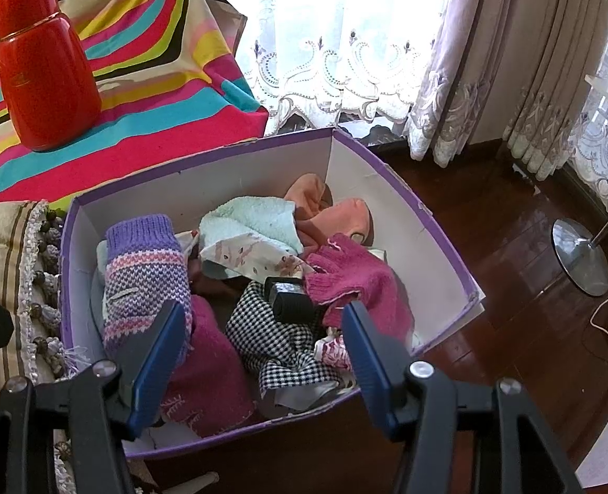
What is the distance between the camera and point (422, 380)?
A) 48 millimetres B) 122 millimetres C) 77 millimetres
C)

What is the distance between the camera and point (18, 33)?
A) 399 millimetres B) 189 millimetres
B)

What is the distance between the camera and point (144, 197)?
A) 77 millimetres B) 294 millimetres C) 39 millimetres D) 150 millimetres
B)

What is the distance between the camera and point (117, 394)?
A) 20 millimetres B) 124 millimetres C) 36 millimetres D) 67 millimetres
D)

